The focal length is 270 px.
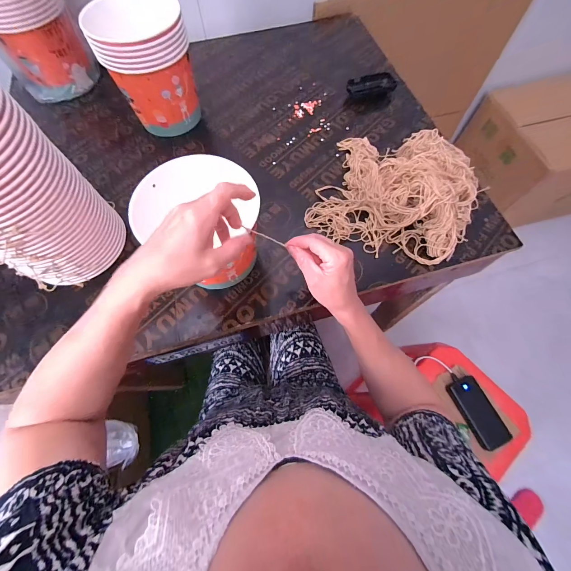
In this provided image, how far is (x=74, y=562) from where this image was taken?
166 mm

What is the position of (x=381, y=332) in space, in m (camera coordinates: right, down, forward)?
(0.133, 0.066, 0.373)

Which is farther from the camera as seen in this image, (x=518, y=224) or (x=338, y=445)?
(x=518, y=224)

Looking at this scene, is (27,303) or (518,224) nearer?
(27,303)

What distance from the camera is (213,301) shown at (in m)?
0.435

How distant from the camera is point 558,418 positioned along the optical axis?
1.338 meters

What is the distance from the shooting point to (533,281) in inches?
53.61

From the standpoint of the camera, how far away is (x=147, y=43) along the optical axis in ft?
1.481

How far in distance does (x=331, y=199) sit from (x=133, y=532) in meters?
0.502

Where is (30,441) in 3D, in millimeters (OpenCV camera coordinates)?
(-239, 146, 252)

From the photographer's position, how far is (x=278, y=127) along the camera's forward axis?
0.591 m

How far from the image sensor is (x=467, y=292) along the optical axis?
1329 mm

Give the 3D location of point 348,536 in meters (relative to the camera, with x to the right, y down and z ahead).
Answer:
(0.046, 0.181, 0.194)

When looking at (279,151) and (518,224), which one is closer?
(279,151)

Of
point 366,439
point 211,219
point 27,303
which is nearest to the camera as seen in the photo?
point 211,219

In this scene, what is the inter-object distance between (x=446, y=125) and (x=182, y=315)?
1724mm

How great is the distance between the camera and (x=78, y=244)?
0.402 m

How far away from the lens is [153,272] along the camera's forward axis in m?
0.248

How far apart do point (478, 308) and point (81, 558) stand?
1.599m

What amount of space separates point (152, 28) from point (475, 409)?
1.022 metres

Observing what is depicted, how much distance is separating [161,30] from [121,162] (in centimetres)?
24.1

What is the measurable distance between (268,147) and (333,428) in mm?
532

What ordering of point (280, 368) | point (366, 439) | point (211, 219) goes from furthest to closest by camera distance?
point (280, 368)
point (366, 439)
point (211, 219)
